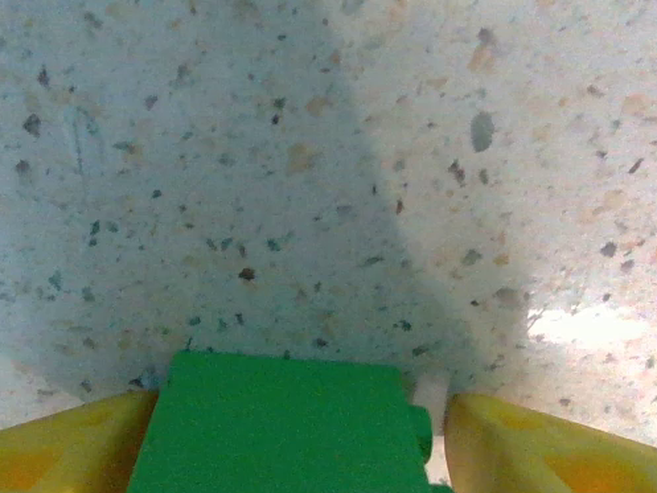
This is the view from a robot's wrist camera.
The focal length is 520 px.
<question>Give me the direct distance from the spot at (x=49, y=262) to the green brick located at (x=283, y=457). Report lengths in centimetres. Answer in a sentence.</question>
<answer>The spot at (x=49, y=262) and the green brick located at (x=283, y=457) are 4.7 cm apart.</answer>
<question>What depth would a depth sensor at the camera report for the green brick located at (x=283, y=457)? Report lengths in centimetres. Answer in a sentence.</question>
<answer>In camera coordinates, the green brick located at (x=283, y=457) has a depth of 6.8 cm.</answer>
<question>In this image, is the spot at (x=640, y=209) over 5 cm away from the camera? Yes or no?</question>
<answer>Yes</answer>
